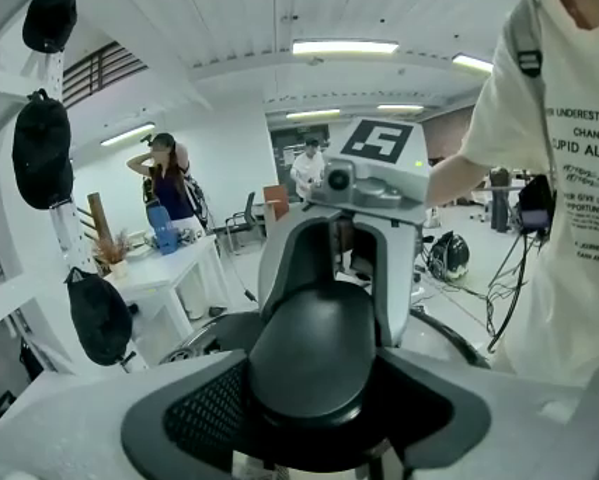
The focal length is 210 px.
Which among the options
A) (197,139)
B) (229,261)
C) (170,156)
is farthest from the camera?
(197,139)

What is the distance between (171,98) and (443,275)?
4763mm

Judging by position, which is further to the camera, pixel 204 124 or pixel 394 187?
pixel 204 124

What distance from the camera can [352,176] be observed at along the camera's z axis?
0.162m

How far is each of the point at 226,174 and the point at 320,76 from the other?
2556mm

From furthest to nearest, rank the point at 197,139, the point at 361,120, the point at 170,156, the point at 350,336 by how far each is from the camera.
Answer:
the point at 197,139 → the point at 170,156 → the point at 361,120 → the point at 350,336

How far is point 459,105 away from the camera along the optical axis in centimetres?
385.2

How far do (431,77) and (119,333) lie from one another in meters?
5.417

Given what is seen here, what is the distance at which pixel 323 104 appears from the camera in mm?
4353

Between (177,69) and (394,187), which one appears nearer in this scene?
(394,187)

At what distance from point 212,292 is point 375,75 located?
14.733ft

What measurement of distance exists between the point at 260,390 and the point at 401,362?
5.6 centimetres

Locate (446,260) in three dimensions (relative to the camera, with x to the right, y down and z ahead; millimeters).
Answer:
(1334, 178, 1670)

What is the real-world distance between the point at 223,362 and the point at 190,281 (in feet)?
6.459

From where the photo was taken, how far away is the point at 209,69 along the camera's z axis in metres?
2.365

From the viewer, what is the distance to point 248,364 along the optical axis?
0.091 metres

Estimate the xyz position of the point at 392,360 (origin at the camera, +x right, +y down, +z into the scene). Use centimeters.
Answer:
(3.5, 4.6, 7.0)

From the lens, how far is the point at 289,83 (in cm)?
348.3

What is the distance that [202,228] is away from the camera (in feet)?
5.125

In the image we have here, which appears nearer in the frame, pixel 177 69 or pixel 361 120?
pixel 361 120

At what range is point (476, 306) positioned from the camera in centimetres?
132.9

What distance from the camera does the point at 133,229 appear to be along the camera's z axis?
3.644 m

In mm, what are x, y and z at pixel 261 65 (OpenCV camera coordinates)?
(-543, -2406, 2446)
